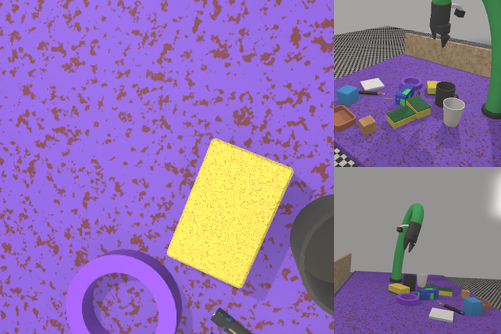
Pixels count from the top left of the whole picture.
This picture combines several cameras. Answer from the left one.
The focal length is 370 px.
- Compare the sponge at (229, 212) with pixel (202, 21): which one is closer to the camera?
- the sponge at (229, 212)
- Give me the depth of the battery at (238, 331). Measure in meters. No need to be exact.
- 0.32 m
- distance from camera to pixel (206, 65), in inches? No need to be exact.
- 14 in
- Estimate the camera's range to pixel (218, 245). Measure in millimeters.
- 301 mm
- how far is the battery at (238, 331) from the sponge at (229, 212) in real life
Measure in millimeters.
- 113 mm
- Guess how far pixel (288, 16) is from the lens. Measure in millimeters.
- 327 mm
